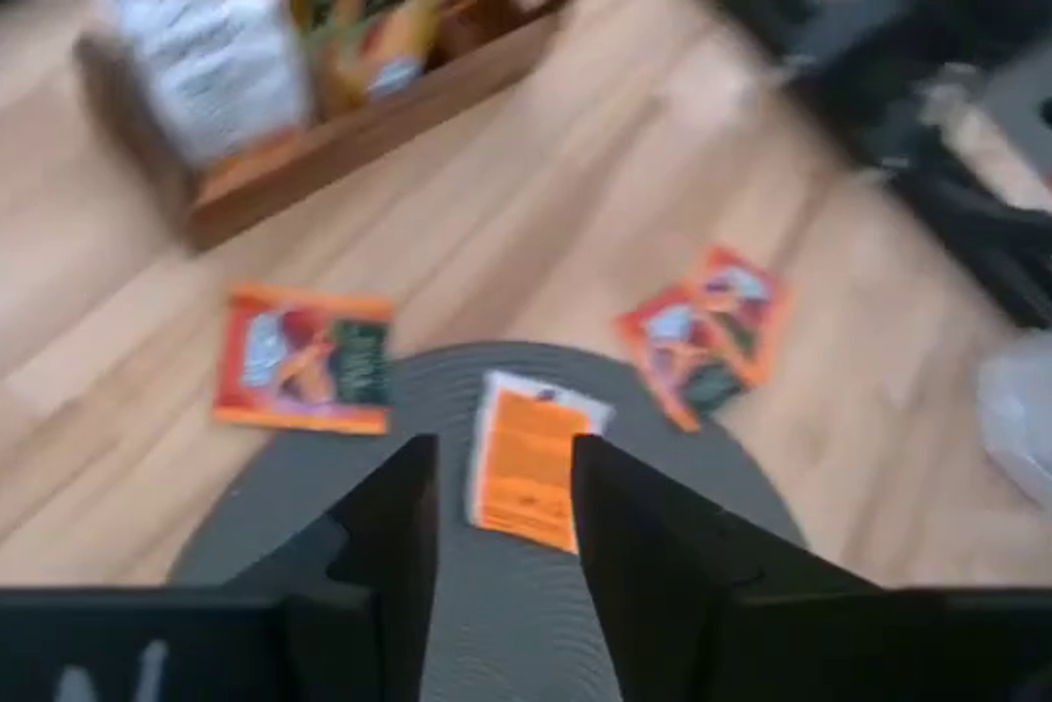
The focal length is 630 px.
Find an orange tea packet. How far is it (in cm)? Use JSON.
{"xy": [534, 416], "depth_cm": 32.2}
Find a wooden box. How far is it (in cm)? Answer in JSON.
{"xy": [219, 197], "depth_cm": 25.4}
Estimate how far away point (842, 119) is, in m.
0.472
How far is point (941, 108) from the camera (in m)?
0.463
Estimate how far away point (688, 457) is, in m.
0.355
